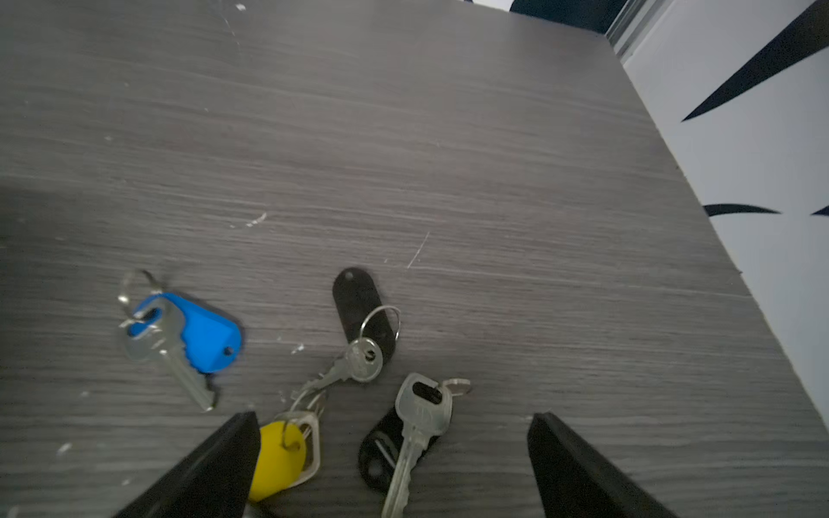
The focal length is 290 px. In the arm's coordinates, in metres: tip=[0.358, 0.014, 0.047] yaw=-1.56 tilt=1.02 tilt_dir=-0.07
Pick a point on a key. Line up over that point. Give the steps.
Key: at (424, 398)
Spot straight below the gripper: (393, 431)
Error right in the image: about 0.014 m
Error up in the image: about 0.013 m
Image right, in the arm's axes = (cos(yaw), sin(yaw)) = (cos(-1.56), sin(-1.56)) = (0.011, -1.000)
Image up, in the arm's axes = (-sin(yaw), cos(yaw)) = (1.000, 0.011)
Move = error right * image right + error up * image up = 0.014 * (0.011, -1.000) + 0.013 * (1.000, 0.011) = (0.013, -0.014) m
Goal = tip + move = (0.358, 0.014) + (0.013, -0.014) = (0.371, 0.000) m
Distance to move = sqrt(0.013^2 + (-0.014)^2) = 0.019 m
Lined up already (within 0.02 m)? 0.019 < 0.02, so yes
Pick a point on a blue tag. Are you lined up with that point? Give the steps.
Blue tag: at (211, 335)
Spot straight below the gripper: (393, 431)
Error right in the image: about -0.084 m
Error up in the image: about 0.034 m
Image right, in the arm's axes = (cos(yaw), sin(yaw)) = (cos(-1.56), sin(-1.56)) = (0.011, -1.000)
Image up, in the arm's axes = (-sin(yaw), cos(yaw)) = (1.000, 0.011)
Move = error right * image right + error up * image up = -0.084 * (0.011, -1.000) + 0.034 * (1.000, 0.011) = (0.033, 0.084) m
Goal = tip + move = (0.358, 0.014) + (0.033, 0.084) = (0.391, 0.098) m
Distance to move = sqrt(0.033^2 + 0.084^2) = 0.090 m
Lined up (within 0.02 m)? 0.090 >= 0.02, so no
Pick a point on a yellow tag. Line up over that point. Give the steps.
Yellow tag: at (280, 462)
Spot straight below the gripper: (393, 431)
Error right in the image: about -0.043 m
Error up in the image: about -0.011 m
Image right, in the arm's axes = (cos(yaw), sin(yaw)) = (cos(-1.56), sin(-1.56)) = (0.011, -1.000)
Image up, in the arm's axes = (-sin(yaw), cos(yaw)) = (1.000, 0.011)
Move = error right * image right + error up * image up = -0.043 * (0.011, -1.000) + (-0.011) * (1.000, 0.011) = (-0.011, 0.043) m
Goal = tip + move = (0.358, 0.014) + (-0.011, 0.043) = (0.347, 0.057) m
Distance to move = sqrt((-0.011)^2 + 0.043^2) = 0.044 m
Lined up already (within 0.02 m)? 0.044 >= 0.02, so no
